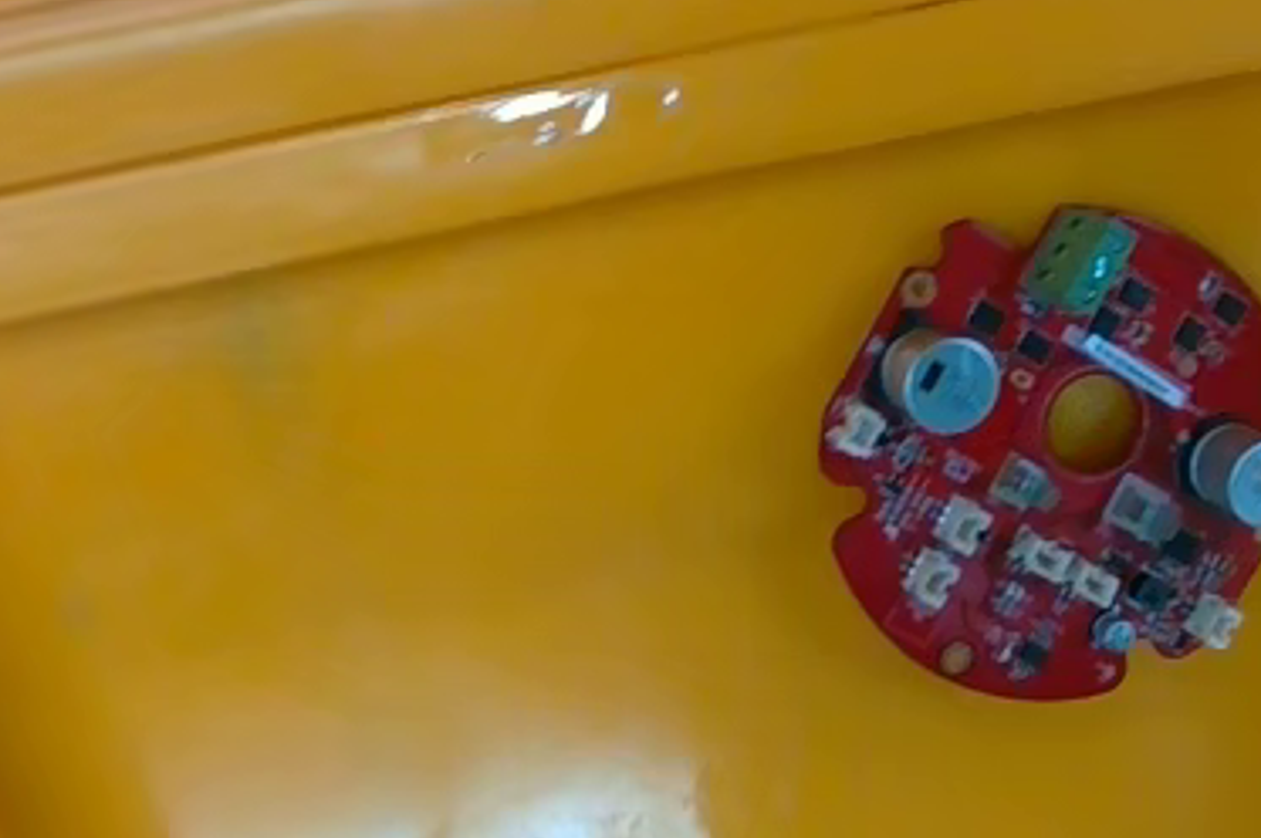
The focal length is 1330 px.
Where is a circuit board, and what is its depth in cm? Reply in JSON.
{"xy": [1066, 495], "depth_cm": 24.2}
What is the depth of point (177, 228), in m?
0.159
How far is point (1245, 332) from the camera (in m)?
0.243
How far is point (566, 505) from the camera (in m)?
0.245
